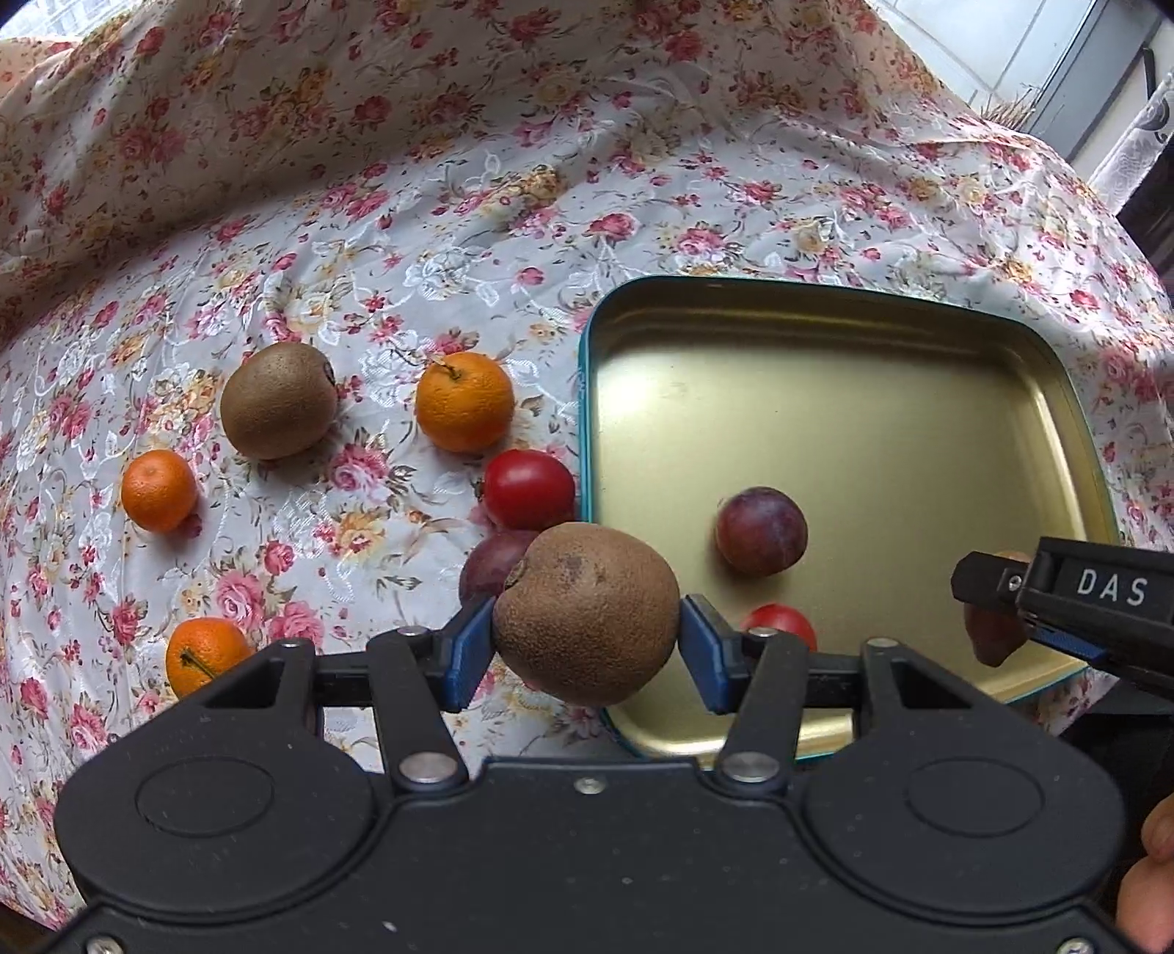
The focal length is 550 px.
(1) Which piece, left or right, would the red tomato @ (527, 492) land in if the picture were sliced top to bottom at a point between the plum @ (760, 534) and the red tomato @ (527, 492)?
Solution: left
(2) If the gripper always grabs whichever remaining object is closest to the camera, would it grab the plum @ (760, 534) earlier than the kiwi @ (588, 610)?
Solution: no
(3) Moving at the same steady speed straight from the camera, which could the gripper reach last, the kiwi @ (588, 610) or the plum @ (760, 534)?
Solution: the plum
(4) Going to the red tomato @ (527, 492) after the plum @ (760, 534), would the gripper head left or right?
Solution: left
